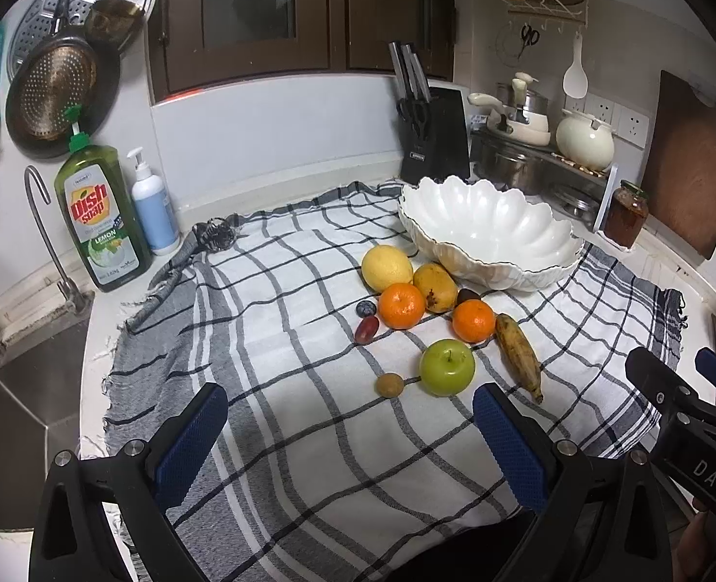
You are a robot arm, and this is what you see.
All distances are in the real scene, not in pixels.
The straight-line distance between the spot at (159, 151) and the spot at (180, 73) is 6.5 in.
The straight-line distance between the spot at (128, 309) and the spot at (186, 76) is 16.9 in.
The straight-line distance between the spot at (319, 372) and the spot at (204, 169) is 16.8 in.
